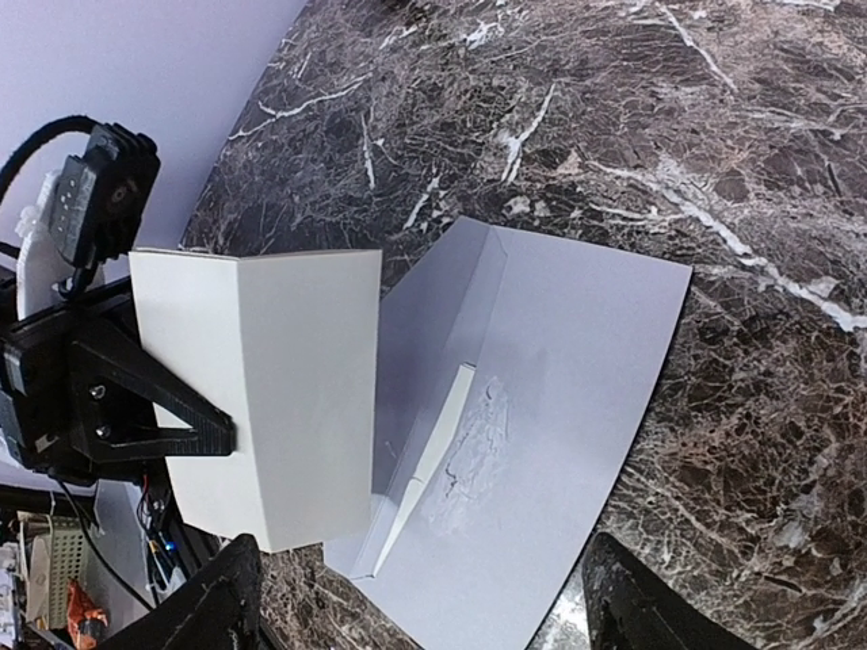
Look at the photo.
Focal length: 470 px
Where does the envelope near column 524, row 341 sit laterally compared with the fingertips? That's 1.9 inches right.
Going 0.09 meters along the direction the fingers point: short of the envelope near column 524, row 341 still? yes
